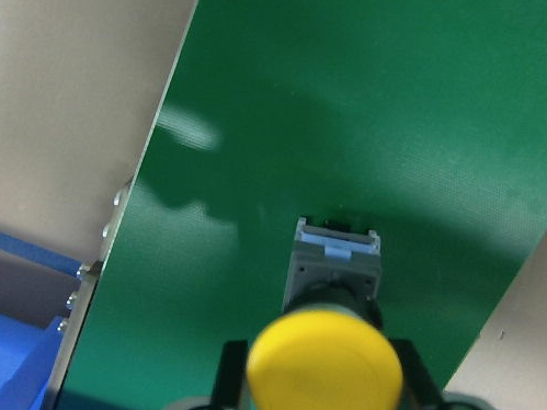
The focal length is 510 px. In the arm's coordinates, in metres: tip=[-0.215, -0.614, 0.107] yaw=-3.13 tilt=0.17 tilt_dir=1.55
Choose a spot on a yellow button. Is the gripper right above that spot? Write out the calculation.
Yellow button: at (323, 371)
Going straight down, the gripper lands at: (316, 371)
Gap right in the picture ≈ 0.000 m
Gap up in the picture ≈ 0.017 m
Picture right, in the arm's axes = (cos(yaw), sin(yaw)) = (cos(-3.13), sin(-3.13)) = (-1.000, -0.012)
Picture up, in the arm's axes = (-sin(yaw), cos(yaw)) = (0.012, -1.000)
Move = gap right × picture right + gap up × picture up = 0.000 × (-1.000, -0.012) + 0.017 × (0.012, -1.000) = (0.000, -0.017) m
Target = tip + move = (-0.215, -0.614) + (0.000, -0.017) = (-0.215, -0.631) m
Distance to move = √(0.000² + (-0.017)²) = 0.017 m
Lined up (within 0.02 m)? 0.017 < 0.02, so yes
